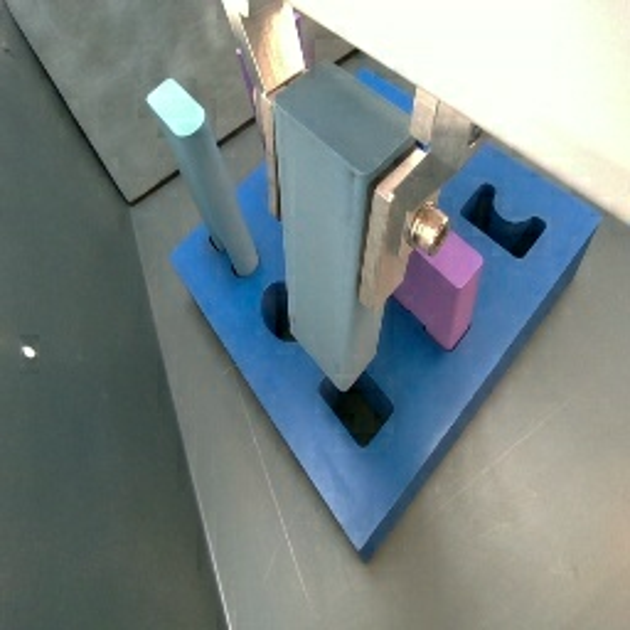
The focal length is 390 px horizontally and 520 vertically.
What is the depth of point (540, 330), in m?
0.28
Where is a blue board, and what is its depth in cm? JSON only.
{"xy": [434, 392], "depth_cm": 23.3}
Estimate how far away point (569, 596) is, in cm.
21.9
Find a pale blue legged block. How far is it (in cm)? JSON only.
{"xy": [335, 136], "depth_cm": 11.8}
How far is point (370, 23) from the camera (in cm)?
8.2
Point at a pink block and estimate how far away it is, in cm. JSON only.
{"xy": [441, 289], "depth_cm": 21.2}
